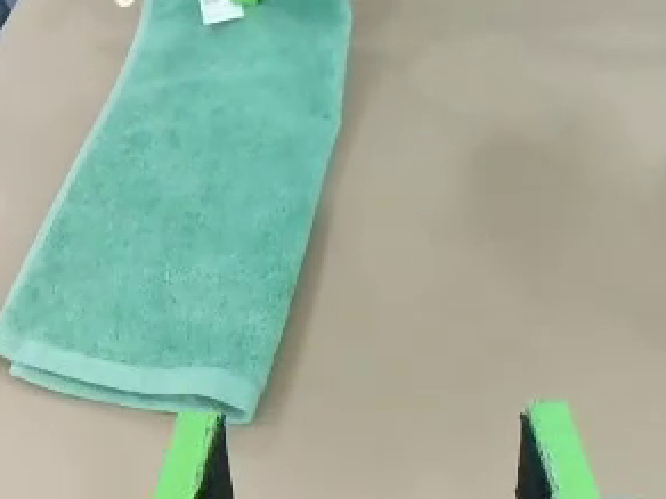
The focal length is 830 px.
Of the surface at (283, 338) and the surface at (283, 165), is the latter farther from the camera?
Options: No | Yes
Yes
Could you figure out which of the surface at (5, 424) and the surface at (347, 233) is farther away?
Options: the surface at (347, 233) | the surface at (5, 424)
the surface at (347, 233)
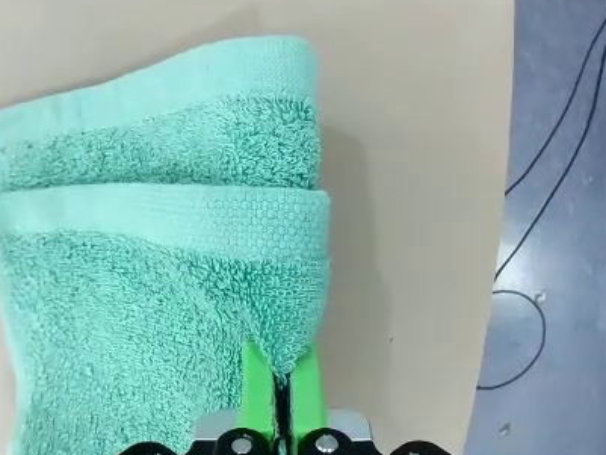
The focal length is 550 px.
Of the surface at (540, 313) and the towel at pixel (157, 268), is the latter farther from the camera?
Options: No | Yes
No
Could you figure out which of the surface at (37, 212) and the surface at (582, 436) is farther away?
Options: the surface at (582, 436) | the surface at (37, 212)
the surface at (582, 436)
